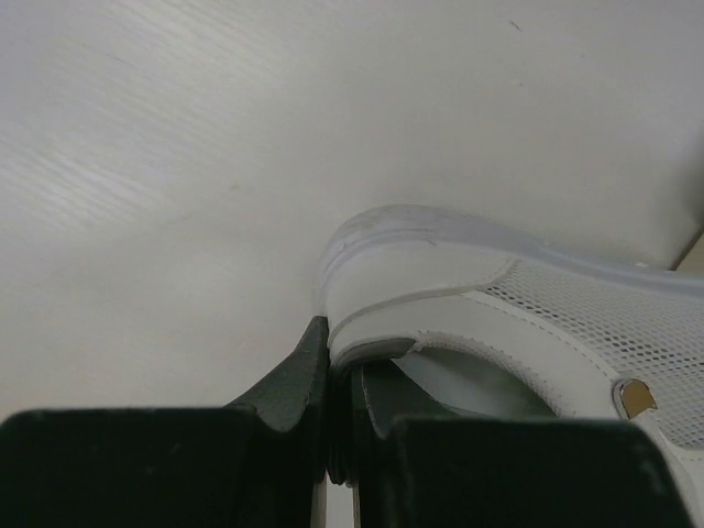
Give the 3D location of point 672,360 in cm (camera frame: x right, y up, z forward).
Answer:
(8.6, -2.5, 11.4)

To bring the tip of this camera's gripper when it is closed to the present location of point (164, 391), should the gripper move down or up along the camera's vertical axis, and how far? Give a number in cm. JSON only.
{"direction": "down", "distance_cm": 5.0}

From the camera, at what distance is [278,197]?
21.1cm

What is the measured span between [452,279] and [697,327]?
72mm

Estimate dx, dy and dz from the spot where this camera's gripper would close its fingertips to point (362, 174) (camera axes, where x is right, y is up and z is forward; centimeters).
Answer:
(0.9, 6.6, 6.3)

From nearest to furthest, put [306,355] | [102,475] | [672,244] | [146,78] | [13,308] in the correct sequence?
[102,475] < [306,355] < [146,78] < [13,308] < [672,244]

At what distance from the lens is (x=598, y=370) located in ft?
0.356

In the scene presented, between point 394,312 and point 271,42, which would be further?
point 271,42

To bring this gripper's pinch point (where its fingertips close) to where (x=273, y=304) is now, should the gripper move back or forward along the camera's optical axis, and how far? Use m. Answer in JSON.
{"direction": "forward", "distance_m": 0.082}

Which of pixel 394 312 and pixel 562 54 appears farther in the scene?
pixel 562 54

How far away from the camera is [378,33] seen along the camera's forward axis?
7.51 inches

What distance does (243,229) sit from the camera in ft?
0.704

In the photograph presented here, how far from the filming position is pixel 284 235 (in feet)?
0.716

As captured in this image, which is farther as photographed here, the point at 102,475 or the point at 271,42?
the point at 271,42

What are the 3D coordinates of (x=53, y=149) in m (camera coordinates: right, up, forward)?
(-0.134, 0.053, 0.192)

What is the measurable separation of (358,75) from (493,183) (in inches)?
3.41

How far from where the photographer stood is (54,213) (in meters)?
0.202

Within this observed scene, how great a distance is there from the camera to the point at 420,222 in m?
0.147

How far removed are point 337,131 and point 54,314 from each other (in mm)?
171

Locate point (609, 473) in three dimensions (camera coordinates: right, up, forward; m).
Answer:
(0.019, -0.015, 0.031)

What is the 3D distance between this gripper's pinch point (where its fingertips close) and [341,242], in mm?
29

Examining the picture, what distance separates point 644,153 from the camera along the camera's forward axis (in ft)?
0.737

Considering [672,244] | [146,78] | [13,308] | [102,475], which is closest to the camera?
[102,475]

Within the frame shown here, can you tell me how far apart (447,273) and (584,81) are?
6.05 inches

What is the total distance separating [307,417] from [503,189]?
188 mm

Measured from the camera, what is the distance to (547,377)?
106mm

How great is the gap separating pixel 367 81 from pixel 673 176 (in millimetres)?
175
